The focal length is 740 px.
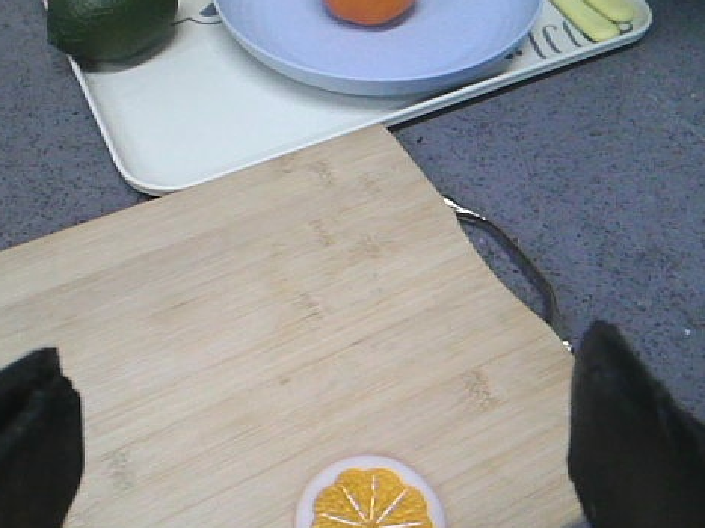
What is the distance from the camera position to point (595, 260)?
0.40 m

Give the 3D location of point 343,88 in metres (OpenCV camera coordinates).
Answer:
(-0.006, -0.109, 0.456)

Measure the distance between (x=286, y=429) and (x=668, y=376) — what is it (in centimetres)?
18.1

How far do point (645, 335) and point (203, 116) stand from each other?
0.28m

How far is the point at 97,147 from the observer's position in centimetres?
44.2

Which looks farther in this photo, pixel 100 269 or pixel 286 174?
pixel 286 174

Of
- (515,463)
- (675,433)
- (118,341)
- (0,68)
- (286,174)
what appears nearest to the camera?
(675,433)

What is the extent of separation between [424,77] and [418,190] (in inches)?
3.24

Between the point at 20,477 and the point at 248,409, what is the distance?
0.24 meters

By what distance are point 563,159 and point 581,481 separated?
36.3 cm

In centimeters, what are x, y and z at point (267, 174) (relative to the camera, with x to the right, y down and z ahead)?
(-4.7, -5.0, 40.9)

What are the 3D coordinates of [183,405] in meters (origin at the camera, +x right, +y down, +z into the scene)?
(-0.073, 0.061, 0.322)

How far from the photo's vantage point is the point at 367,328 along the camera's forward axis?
13.70 inches

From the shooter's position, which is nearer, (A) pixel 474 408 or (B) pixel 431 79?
(A) pixel 474 408

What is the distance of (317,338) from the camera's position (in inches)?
13.54

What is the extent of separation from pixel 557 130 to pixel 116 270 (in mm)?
274

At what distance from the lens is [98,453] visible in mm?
308

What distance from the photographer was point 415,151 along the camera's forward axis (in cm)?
44.5

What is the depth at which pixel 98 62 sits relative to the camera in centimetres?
48.8

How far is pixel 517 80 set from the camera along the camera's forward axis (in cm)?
47.8

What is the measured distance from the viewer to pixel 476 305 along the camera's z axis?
14.03 inches

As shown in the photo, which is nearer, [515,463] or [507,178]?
[515,463]

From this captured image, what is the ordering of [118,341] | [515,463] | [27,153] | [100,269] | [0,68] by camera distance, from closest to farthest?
[515,463] < [118,341] < [100,269] < [27,153] < [0,68]
